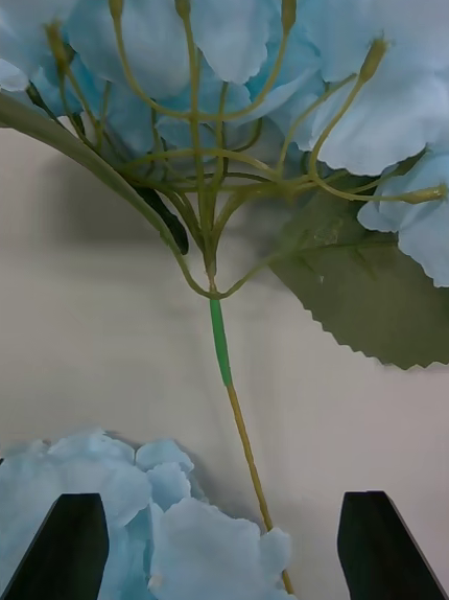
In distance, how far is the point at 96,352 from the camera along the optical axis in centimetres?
18.1

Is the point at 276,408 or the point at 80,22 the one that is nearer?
the point at 80,22

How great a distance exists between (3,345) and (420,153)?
18.4 cm

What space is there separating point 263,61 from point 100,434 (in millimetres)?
155

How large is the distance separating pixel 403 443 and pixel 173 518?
0.09 metres

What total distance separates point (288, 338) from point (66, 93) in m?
0.12

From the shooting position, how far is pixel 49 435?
189mm

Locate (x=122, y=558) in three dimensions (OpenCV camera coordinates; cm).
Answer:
(-3.3, 8.4, 13.1)

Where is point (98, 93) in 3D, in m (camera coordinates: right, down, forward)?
(-0.037, -0.060, 0.118)

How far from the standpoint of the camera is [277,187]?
0.13m

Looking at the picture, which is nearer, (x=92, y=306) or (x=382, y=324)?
(x=382, y=324)

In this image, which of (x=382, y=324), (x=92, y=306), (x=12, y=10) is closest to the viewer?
(x=12, y=10)

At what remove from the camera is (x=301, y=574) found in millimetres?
176

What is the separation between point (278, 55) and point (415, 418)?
13.7 cm

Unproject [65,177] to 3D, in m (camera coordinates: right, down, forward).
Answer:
(-0.069, -0.053, 0.175)

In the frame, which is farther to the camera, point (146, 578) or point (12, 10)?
point (146, 578)

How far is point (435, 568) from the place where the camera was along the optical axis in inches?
6.55

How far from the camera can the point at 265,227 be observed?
16.4 centimetres

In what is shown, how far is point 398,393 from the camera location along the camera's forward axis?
0.16 m

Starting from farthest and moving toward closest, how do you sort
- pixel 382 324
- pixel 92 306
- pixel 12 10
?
pixel 92 306, pixel 382 324, pixel 12 10

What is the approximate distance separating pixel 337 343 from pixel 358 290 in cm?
2.3

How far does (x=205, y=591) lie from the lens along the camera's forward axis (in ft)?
0.39

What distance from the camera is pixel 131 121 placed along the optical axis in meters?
0.12
